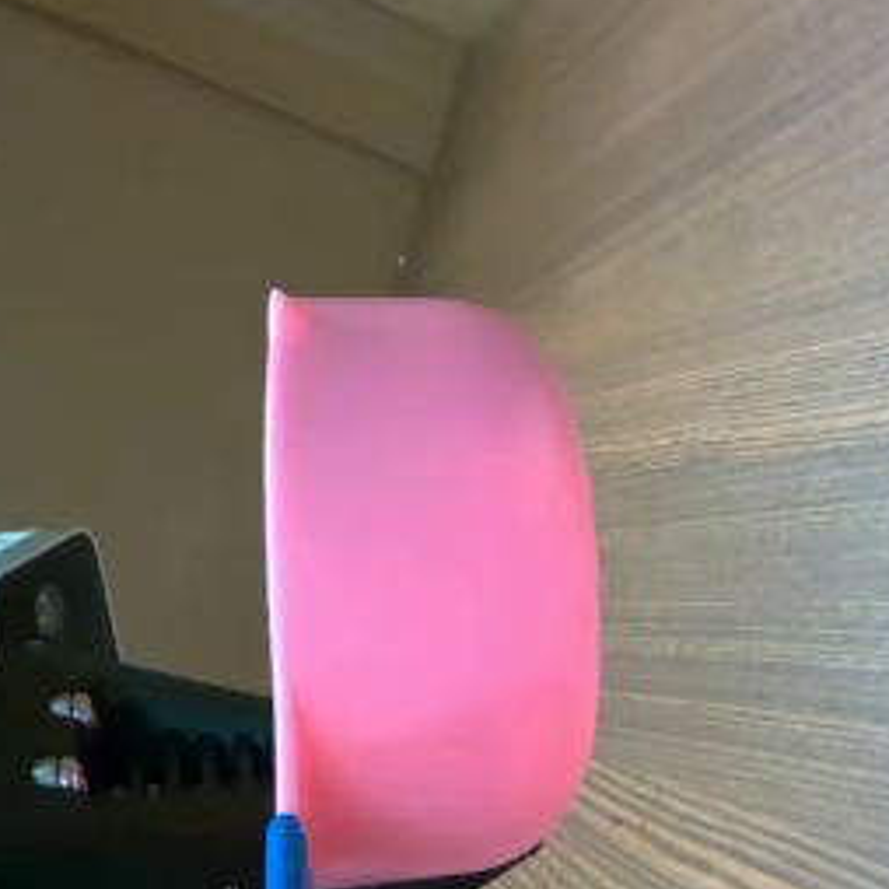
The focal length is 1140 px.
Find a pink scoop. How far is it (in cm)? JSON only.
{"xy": [435, 586], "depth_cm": 10.4}
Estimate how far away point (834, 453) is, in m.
0.35
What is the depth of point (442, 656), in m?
0.10
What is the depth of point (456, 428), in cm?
10.9
